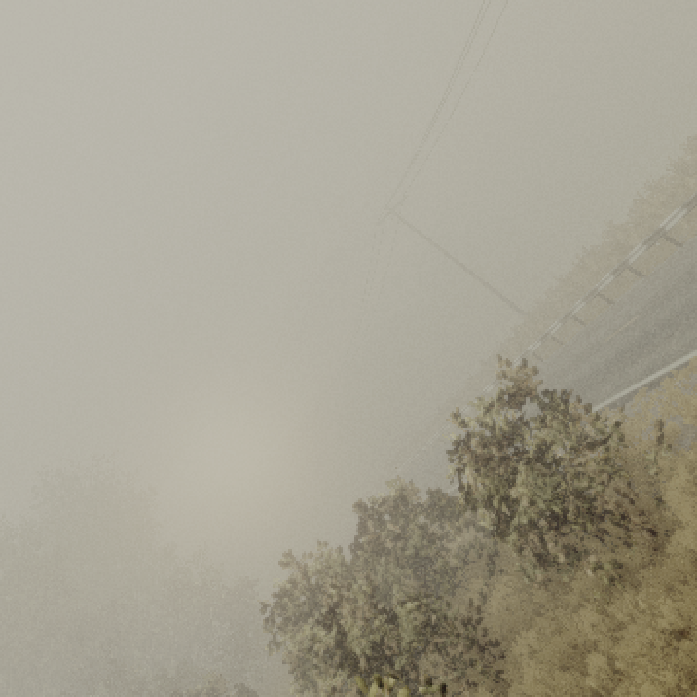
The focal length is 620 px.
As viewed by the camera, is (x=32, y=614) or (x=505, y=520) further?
(x=32, y=614)

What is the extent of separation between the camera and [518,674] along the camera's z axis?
31.1 feet

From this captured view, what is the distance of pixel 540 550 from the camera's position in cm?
1035

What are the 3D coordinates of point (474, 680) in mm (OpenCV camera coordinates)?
(1766, 4978, 9848)

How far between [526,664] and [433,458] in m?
33.8

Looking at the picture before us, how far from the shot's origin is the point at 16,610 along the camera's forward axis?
2597 centimetres

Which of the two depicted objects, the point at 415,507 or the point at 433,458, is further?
the point at 433,458

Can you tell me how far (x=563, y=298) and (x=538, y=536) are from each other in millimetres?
22983

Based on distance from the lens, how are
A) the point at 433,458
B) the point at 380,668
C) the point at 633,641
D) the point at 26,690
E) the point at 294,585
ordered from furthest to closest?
the point at 433,458 > the point at 26,690 > the point at 294,585 > the point at 380,668 > the point at 633,641

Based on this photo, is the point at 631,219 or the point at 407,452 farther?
the point at 407,452

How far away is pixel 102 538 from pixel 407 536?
28422 millimetres

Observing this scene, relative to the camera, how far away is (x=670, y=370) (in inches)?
508

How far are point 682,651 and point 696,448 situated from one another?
3304mm

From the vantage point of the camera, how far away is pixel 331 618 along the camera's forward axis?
10.0 m

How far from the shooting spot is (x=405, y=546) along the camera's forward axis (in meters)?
13.7

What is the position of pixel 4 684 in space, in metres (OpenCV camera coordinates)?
(-15.97, 15.50, 26.90)

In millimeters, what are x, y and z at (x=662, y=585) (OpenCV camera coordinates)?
(3287, 2546, 7378)

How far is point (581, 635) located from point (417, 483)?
31063mm

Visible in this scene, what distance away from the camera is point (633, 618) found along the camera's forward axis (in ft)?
26.9

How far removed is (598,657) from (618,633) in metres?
0.39

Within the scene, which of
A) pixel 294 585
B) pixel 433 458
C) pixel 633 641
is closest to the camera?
pixel 633 641
